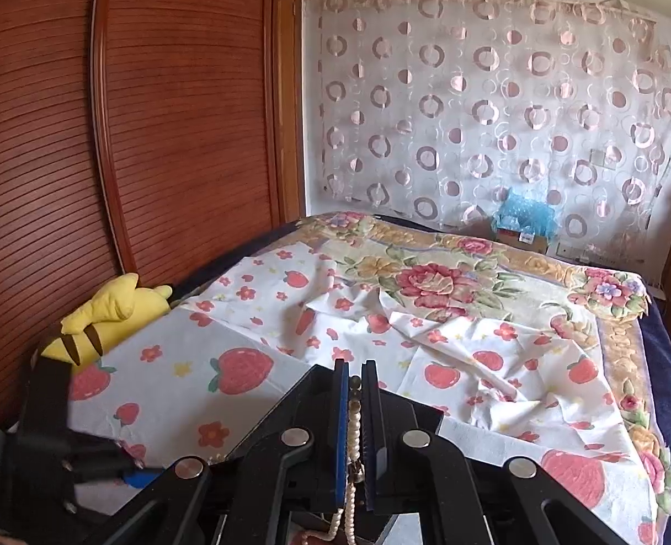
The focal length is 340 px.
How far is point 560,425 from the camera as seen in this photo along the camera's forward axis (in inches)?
18.45

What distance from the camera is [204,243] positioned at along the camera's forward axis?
112.8 centimetres

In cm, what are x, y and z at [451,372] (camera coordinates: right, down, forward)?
(25.4, 22.0, 69.7)

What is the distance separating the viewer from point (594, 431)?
16.31 inches

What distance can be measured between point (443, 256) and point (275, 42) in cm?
108.0

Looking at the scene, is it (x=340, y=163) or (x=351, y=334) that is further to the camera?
(x=340, y=163)

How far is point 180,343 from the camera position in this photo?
0.43 metres

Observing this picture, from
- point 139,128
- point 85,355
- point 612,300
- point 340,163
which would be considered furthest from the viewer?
point 340,163

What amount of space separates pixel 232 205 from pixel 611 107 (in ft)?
6.35

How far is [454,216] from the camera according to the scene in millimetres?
1984

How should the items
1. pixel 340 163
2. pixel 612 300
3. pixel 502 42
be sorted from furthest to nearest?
pixel 340 163 → pixel 502 42 → pixel 612 300

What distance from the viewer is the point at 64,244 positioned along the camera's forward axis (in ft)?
2.29

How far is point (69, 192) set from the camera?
2.231 ft

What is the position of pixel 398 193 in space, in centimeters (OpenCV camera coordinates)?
(39.6, -50.9, 211.4)

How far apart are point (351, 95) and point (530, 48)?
45.02 inches

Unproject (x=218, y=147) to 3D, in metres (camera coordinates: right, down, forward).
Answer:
(-0.406, -0.434, 1.073)

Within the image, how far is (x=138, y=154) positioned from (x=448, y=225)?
1.75m

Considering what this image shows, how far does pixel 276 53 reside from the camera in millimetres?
1138

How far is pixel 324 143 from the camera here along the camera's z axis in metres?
2.22

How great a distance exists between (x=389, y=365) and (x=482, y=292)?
1.526ft

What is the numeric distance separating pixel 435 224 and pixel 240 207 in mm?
1289

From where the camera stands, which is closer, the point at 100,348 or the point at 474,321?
the point at 100,348
